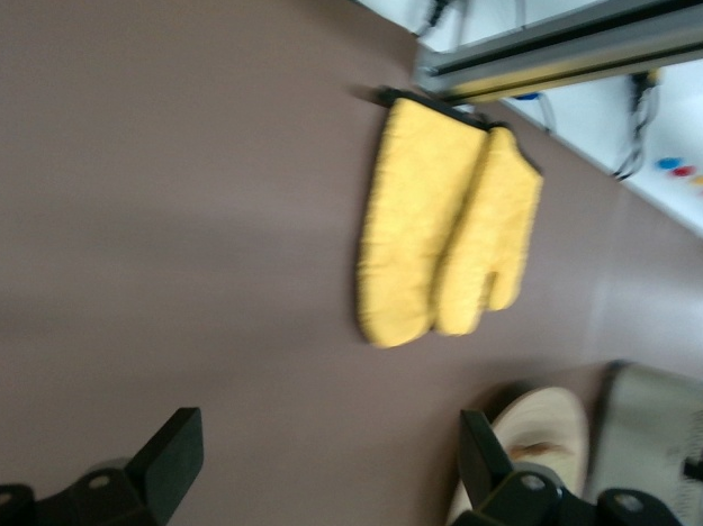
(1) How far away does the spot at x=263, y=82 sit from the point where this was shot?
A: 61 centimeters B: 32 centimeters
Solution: B
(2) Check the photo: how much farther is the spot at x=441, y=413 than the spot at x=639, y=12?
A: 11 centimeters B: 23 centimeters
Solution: B
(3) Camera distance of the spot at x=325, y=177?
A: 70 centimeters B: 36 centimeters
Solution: B
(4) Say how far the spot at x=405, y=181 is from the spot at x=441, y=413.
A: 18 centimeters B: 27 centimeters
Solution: B
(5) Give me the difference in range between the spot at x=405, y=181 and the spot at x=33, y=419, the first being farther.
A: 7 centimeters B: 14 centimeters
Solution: B
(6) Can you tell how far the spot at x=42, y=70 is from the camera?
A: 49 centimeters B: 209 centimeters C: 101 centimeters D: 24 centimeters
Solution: D
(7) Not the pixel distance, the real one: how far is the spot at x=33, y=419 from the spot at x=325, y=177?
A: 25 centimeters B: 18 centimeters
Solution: A
